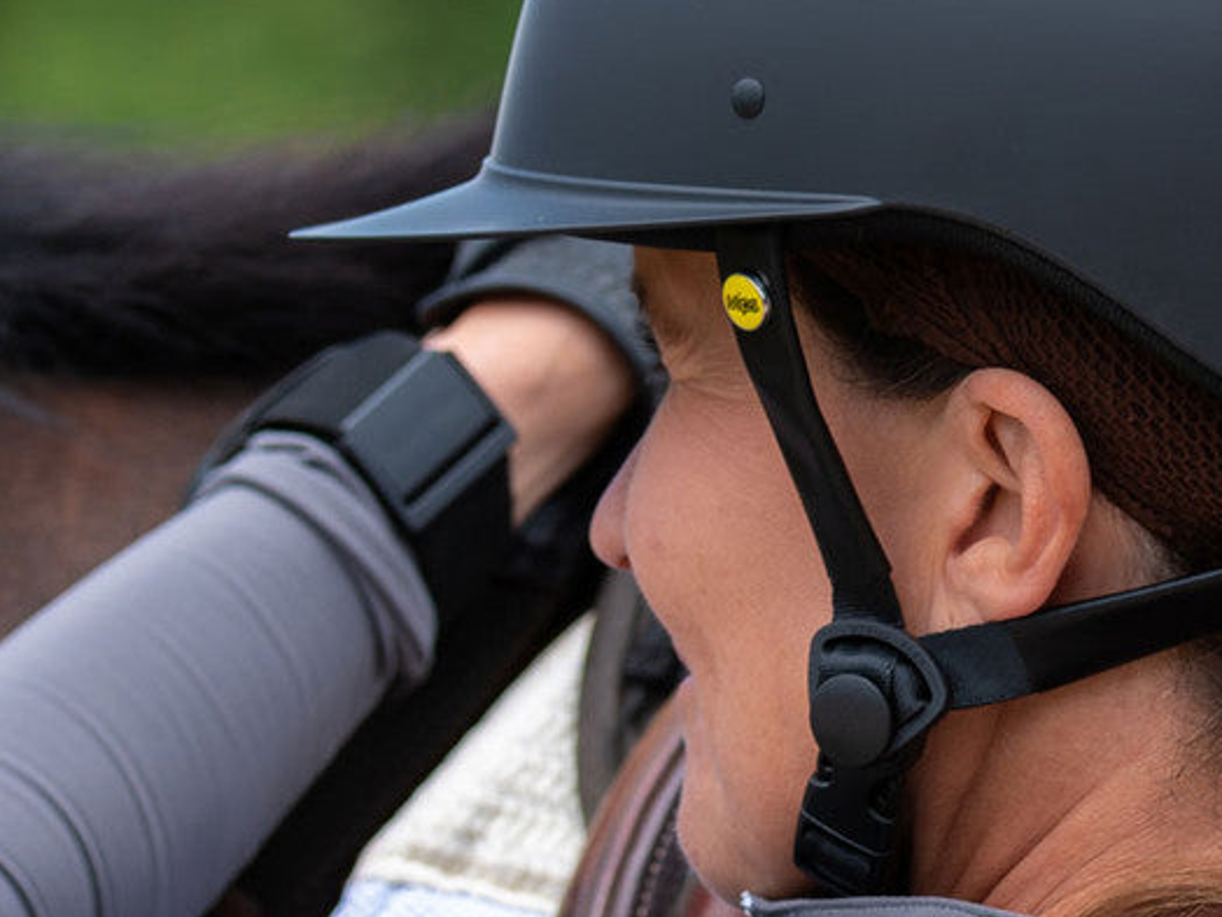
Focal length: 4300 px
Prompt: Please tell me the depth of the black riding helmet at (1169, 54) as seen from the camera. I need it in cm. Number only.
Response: 91.0

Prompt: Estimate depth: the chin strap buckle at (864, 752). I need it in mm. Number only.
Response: 905

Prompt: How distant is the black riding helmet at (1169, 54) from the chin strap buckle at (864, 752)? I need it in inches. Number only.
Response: 6.3

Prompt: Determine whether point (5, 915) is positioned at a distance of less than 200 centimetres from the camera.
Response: yes

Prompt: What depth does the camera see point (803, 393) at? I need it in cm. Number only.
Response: 90.3

